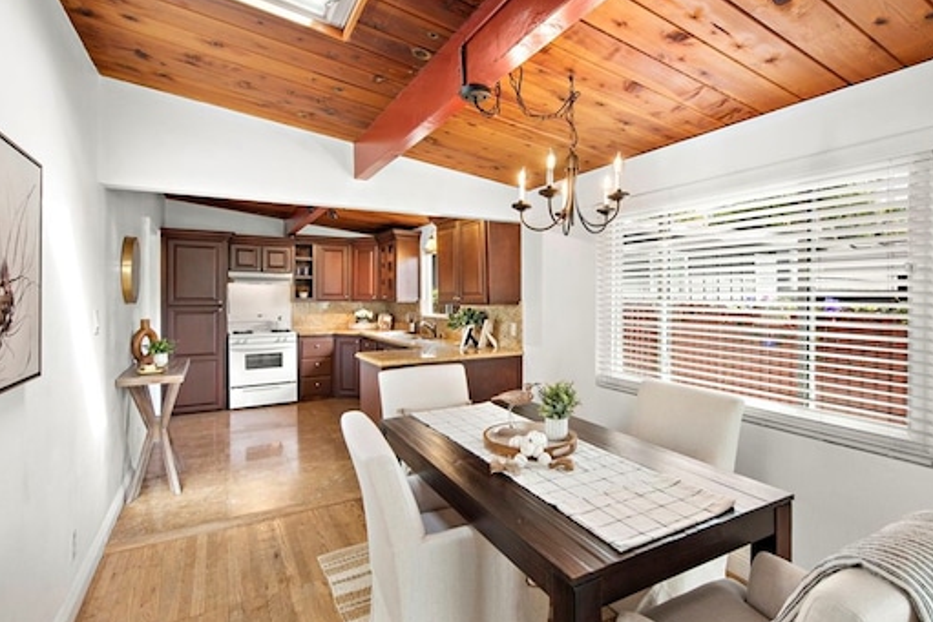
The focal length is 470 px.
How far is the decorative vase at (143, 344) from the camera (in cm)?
323.4
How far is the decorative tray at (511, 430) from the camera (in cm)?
185.6
